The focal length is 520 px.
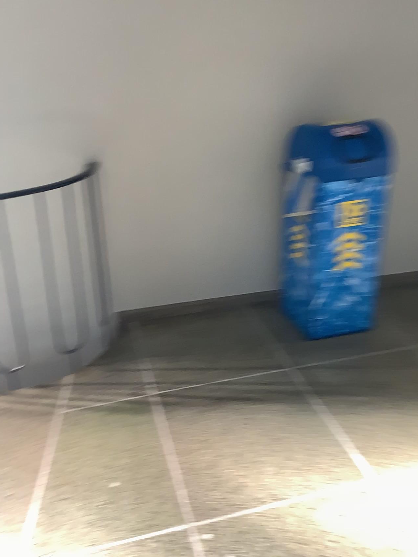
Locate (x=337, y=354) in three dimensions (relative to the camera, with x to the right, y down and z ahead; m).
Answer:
(0.64, 0.38, 2.63)

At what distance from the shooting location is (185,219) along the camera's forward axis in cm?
285

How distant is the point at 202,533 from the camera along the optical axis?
5.59 feet

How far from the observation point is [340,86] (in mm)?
2768

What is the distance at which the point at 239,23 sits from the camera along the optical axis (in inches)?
98.7

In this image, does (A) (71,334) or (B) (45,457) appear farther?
(A) (71,334)

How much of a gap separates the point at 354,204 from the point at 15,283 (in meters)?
1.77

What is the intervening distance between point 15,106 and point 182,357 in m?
1.44

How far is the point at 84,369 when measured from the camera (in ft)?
8.55

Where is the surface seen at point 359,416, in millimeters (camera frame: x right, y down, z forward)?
(628, 572, 2205)

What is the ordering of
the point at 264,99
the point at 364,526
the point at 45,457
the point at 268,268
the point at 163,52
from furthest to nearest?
the point at 268,268 → the point at 264,99 → the point at 163,52 → the point at 45,457 → the point at 364,526

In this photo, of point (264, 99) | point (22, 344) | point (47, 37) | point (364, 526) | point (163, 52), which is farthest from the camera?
point (22, 344)

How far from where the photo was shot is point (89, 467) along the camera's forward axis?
6.50 ft

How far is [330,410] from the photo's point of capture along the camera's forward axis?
7.35 ft

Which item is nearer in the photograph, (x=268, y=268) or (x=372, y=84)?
(x=372, y=84)

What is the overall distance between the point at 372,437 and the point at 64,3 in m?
2.26

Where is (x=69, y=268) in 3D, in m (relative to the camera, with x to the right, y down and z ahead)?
(-0.74, -0.05, 2.79)

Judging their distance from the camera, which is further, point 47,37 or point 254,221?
point 254,221

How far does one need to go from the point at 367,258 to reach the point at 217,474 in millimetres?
1342

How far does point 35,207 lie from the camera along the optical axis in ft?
8.58

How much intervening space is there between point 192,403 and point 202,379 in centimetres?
18

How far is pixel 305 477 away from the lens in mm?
1909

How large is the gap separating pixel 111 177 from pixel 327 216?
3.60 ft
